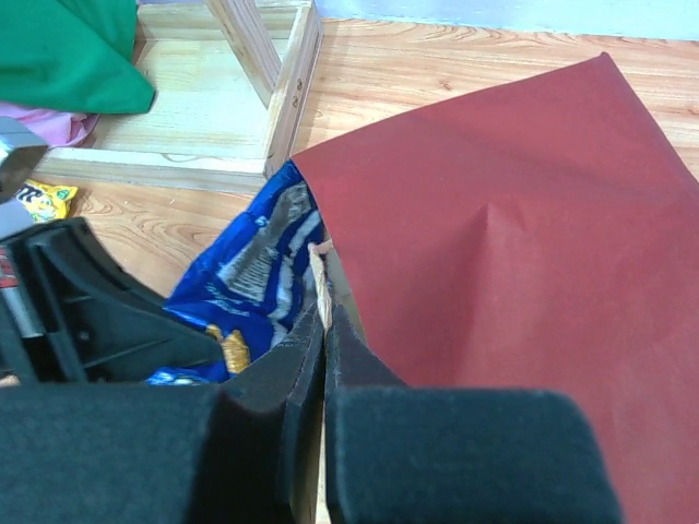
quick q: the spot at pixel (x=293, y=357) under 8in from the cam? yep
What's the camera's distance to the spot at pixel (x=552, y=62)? 18.3in
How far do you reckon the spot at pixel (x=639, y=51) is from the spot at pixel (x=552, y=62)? 3.4in
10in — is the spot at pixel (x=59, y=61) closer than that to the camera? nope
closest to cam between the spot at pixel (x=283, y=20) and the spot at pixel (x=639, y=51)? the spot at pixel (x=639, y=51)
